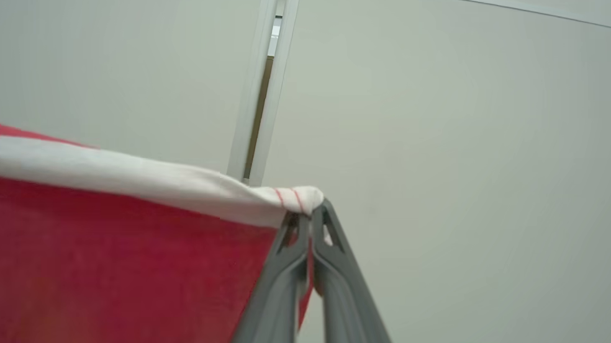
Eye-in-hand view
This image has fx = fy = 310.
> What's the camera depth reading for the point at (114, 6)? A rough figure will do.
74 cm
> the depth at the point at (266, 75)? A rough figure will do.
73 cm
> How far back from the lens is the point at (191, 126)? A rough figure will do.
71 cm
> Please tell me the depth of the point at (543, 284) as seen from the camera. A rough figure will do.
65 cm
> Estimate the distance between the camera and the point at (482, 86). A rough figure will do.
69 cm
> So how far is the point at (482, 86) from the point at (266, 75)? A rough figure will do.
49 cm
